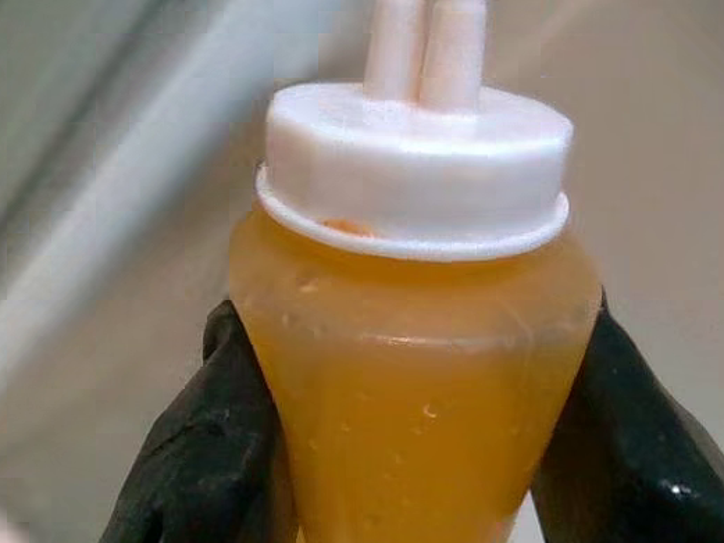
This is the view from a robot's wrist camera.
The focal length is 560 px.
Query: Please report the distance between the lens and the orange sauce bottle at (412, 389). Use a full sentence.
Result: The camera is separated from the orange sauce bottle at (412, 389) by 5.9cm.
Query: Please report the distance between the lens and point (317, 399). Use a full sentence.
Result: The camera is separated from point (317, 399) by 6.1cm.
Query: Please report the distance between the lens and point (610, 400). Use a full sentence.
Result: The camera is separated from point (610, 400) by 6.1cm.
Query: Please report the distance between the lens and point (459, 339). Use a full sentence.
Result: The camera is separated from point (459, 339) by 5.5cm.
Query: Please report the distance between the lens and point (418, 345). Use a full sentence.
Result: The camera is separated from point (418, 345) by 5.5cm.
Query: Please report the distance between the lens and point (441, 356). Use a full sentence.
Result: The camera is separated from point (441, 356) by 5.6cm.
